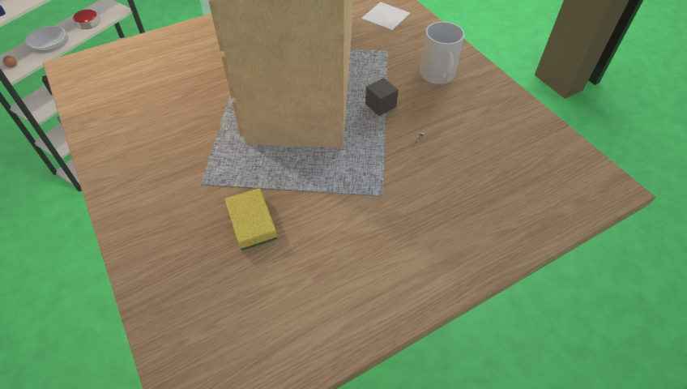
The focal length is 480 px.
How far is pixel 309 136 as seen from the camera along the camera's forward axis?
37.99 inches

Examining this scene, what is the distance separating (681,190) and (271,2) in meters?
2.049

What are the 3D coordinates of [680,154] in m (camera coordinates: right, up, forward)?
(1.518, 0.181, 2.179)

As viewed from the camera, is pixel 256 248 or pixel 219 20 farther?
pixel 256 248

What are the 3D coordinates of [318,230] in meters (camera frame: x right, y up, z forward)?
(-0.044, -0.065, 0.867)

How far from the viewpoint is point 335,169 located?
0.951 metres

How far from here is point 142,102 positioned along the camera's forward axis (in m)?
1.072

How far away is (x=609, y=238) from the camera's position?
1.903m

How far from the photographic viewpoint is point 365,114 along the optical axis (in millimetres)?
1047

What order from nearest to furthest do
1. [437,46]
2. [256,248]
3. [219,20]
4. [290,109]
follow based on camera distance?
[219,20]
[256,248]
[290,109]
[437,46]

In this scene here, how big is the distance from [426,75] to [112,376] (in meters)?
1.359

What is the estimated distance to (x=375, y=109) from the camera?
1044 mm

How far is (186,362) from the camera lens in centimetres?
72.2

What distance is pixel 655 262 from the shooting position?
6.025ft

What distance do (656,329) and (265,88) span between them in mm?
1608

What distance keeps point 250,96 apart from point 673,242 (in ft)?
5.944

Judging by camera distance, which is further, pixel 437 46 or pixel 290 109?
pixel 437 46

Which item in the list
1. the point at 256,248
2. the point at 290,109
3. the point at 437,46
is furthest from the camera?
the point at 437,46

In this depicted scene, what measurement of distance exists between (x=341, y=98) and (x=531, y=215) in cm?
41.1

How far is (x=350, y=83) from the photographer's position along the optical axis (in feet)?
3.646

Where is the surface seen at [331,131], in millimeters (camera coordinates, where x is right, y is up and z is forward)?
(-23, 124, 951)

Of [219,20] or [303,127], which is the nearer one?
[219,20]

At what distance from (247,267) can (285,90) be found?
323 mm
